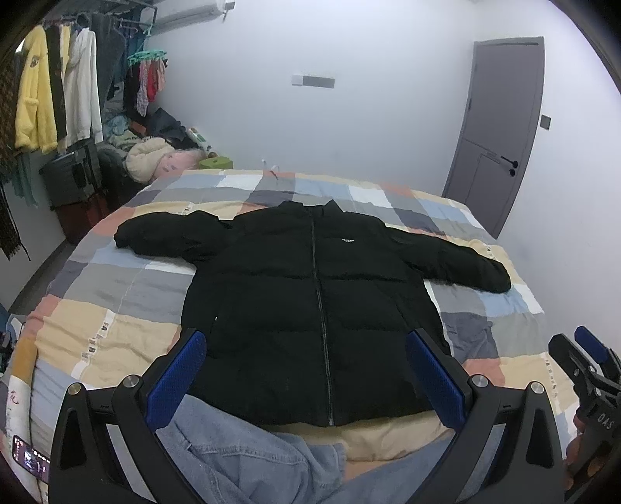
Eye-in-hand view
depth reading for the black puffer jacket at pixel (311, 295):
52.2 centimeters
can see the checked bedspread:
Yes
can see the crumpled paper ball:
No
